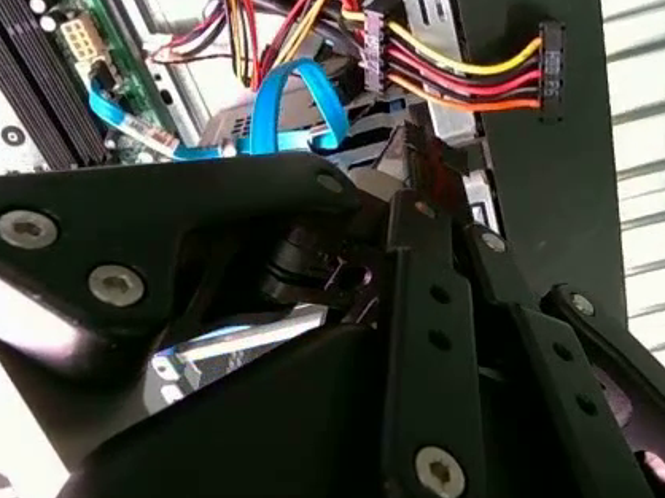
### Is the point at [661, 223] out past 22 inches from the camera? Yes or no?
no

### From this vantage point, how far off is the point at [239, 244] (inches)? Tell me briefly.
Maybe 4.1 inches.

### How far away does the point at [258, 287] sit from the point where this was shot (inches)? Tell me briefly.
Somewhere near 4.4 inches.

